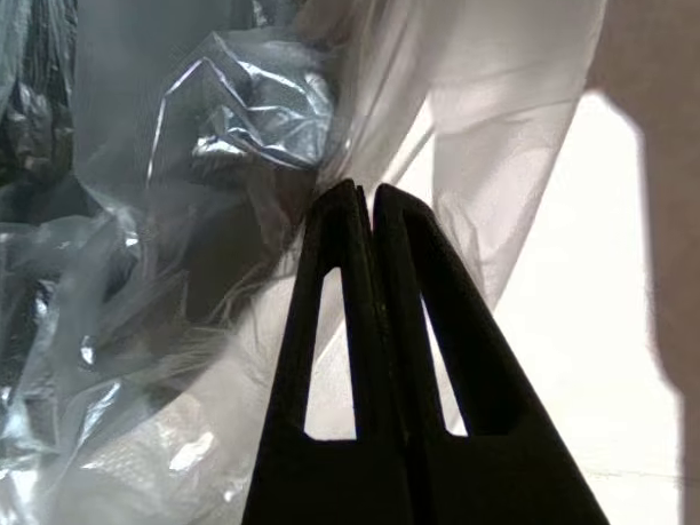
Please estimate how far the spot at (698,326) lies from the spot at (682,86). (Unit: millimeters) Roughly 137 millimeters in a straight line.
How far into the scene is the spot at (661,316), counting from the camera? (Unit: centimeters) It's about 41.5 centimeters away.
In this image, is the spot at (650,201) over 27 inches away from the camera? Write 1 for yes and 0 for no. 0
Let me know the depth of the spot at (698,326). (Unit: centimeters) Roughly 41.3 centimeters.
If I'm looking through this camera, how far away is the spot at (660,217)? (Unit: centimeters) 38.7 centimeters.
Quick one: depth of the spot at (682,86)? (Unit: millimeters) It's 353 millimeters away.
